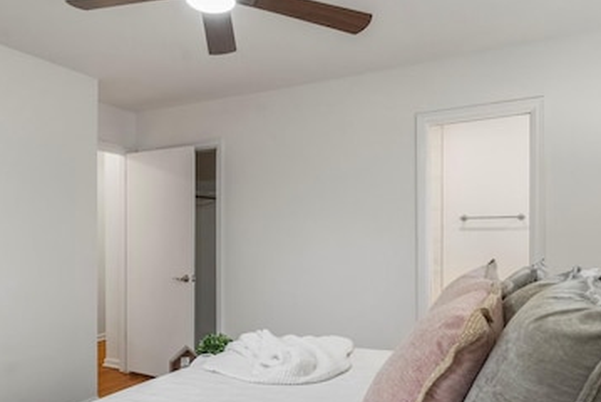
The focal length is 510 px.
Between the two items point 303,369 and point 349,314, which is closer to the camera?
point 303,369

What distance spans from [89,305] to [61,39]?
1870 millimetres

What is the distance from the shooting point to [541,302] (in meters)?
1.13

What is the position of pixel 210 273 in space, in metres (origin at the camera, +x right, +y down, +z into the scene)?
(-1.00, 0.80, 5.40)

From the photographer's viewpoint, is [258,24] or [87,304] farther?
[87,304]

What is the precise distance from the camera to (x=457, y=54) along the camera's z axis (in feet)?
12.1

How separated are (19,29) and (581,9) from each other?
10.2 feet

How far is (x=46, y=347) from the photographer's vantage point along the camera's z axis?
3192 mm

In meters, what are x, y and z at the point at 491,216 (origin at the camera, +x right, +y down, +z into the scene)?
(1.61, 0.16, 4.73)

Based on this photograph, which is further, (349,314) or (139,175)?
(139,175)

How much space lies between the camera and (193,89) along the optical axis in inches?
163

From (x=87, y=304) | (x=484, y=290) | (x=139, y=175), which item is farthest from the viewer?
(x=139, y=175)

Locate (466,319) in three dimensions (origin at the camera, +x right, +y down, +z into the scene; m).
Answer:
(0.37, 0.27, 1.21)

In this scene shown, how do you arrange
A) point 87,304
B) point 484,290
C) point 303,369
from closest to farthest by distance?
point 484,290 < point 303,369 < point 87,304

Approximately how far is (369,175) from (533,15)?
1.36 meters

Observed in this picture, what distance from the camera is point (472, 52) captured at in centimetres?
367

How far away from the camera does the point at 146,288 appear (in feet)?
14.7

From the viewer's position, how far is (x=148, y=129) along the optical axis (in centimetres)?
473

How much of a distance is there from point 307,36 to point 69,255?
2.19m

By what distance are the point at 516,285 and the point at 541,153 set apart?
1999 millimetres

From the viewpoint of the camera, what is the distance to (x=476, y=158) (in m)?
4.88

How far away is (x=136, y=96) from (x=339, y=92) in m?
1.68

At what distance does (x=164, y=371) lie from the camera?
433cm
